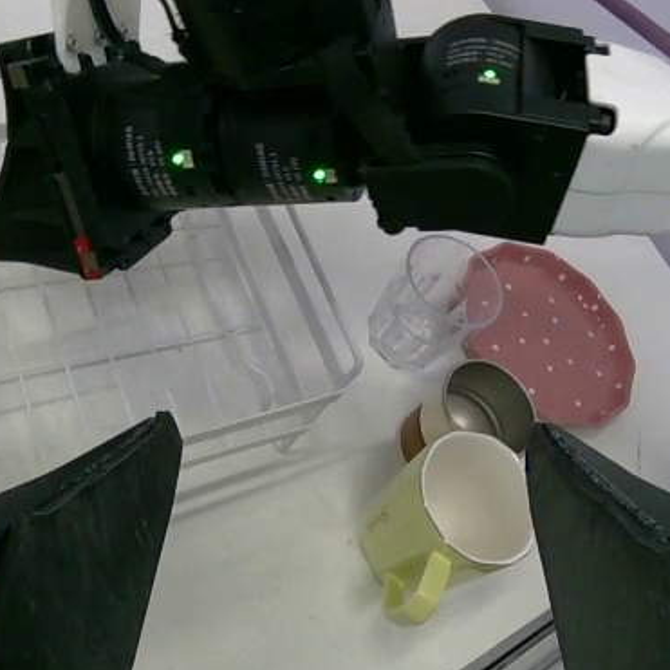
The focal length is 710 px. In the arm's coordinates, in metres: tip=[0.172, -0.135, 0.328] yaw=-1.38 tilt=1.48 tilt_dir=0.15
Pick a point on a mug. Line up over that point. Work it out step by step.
Mug: pixel (461, 508)
Where the gripper would land: (110, 667)
Error right in the picture ≈ 0.185 m
Error up in the picture ≈ 0.100 m
Picture right, in the arm's axes = (cos(yaw), sin(yaw)) = (cos(-1.38), sin(-1.38)) = (0.190, -0.982)
Picture up, in the arm's axes = (-sin(yaw), cos(yaw)) = (0.982, 0.190)
Move = error right × picture right + error up × picture up = 0.185 × (0.190, -0.982) + 0.100 × (0.982, 0.190) = (0.133, -0.163) m
Goal = tip + move = (0.172, -0.135) + (0.133, -0.163) = (0.305, -0.298) m
Distance to move = √(0.133² + (-0.163)²) = 0.210 m
Lined up before moving (within 0.02 m)? 0.210 ≥ 0.02, so no
